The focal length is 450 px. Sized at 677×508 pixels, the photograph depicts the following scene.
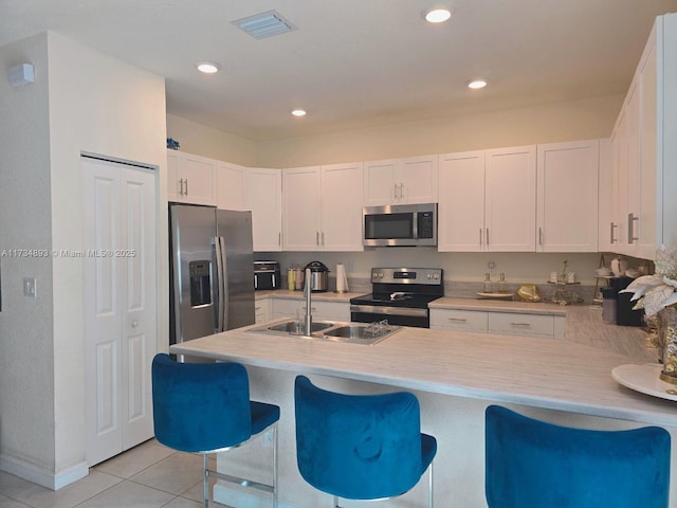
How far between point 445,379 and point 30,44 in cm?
295

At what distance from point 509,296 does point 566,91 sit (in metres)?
1.77

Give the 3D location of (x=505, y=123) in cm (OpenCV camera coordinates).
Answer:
(154, -121, 412)

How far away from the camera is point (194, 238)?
347 cm

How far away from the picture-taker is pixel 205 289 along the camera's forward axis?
3555 mm

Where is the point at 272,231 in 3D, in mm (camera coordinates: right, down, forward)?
(-711, -244, 4793)

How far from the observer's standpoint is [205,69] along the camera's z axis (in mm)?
3092

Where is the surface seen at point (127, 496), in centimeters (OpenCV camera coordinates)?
(-120, 138, 254)

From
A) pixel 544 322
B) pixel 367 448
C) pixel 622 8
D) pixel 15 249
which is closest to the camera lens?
pixel 367 448

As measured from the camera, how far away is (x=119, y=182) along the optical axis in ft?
9.87

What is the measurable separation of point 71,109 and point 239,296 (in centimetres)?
190

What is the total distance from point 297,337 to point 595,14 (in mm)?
2352

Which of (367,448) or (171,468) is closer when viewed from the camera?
(367,448)

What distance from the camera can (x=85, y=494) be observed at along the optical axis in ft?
8.39

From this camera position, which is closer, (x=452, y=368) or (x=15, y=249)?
(x=452, y=368)

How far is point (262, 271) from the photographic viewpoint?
4.88 meters

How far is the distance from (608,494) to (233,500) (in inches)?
76.6

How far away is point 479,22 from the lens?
2.48m

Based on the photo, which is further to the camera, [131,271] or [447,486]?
[131,271]

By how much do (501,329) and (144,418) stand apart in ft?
9.18

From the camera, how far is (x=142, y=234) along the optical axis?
10.4 ft

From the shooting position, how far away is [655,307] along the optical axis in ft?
4.56

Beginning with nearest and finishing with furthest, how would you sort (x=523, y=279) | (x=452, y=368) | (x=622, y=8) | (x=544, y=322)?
(x=452, y=368) < (x=622, y=8) < (x=544, y=322) < (x=523, y=279)
